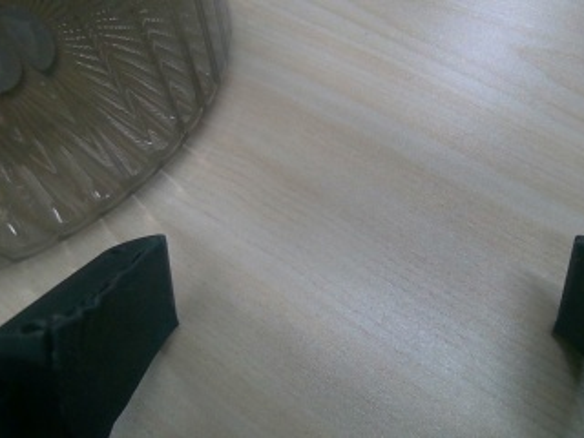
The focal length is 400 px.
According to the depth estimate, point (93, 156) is 4.4 inches from the camera.
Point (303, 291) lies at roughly 4.0 inches from the camera.
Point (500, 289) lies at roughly 3.8 inches from the camera.
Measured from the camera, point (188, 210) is 4.6 inches away.
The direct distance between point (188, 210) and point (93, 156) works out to 1.1 inches.
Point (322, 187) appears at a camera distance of 4.6 inches.
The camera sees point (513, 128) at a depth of 4.7 inches.
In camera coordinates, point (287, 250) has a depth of 4.2 inches.
